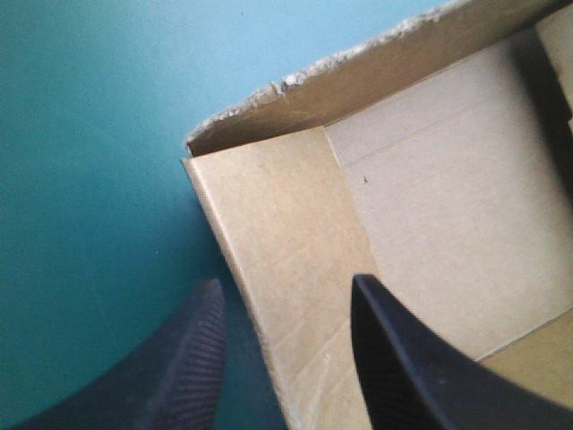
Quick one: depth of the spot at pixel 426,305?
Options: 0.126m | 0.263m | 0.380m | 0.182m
0.263m
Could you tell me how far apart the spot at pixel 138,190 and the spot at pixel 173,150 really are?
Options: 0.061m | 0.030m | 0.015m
0.030m
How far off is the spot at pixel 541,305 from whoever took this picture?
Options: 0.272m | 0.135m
0.272m
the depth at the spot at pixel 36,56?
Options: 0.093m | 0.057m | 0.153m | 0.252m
0.252m
